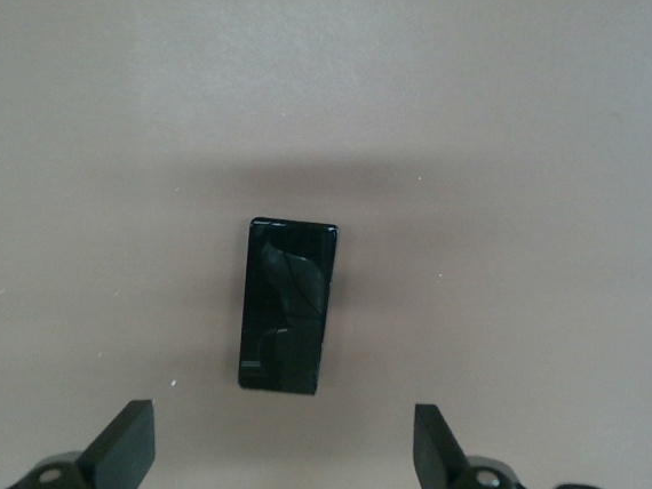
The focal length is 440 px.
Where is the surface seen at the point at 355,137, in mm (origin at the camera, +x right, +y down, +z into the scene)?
(22, -83, 346)

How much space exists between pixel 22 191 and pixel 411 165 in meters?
0.308

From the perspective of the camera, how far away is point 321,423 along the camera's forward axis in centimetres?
42.0

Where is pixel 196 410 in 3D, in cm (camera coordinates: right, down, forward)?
(-12.2, 15.6, 40.8)

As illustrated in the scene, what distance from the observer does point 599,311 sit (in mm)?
401

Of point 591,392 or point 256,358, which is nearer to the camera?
point 256,358

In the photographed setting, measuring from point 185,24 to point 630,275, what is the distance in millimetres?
422

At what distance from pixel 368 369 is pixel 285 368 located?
77 millimetres

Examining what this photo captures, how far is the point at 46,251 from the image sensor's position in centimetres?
35.7

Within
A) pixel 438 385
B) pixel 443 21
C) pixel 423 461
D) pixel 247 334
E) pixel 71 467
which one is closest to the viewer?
pixel 71 467

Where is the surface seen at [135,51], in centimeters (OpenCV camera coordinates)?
(-13.8, -14.0, 31.9)

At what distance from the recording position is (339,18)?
321 millimetres

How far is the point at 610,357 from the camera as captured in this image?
1.364ft

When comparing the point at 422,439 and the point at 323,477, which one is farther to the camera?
the point at 323,477

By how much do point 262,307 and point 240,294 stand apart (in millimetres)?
23

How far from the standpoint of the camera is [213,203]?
354mm

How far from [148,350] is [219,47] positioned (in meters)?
0.259

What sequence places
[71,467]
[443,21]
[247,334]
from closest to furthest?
[71,467] → [443,21] → [247,334]

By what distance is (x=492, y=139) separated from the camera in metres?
0.352

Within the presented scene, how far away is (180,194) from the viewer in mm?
350

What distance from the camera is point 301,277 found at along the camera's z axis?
14.36 inches

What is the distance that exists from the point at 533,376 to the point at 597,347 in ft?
0.210

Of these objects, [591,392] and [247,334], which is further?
[591,392]
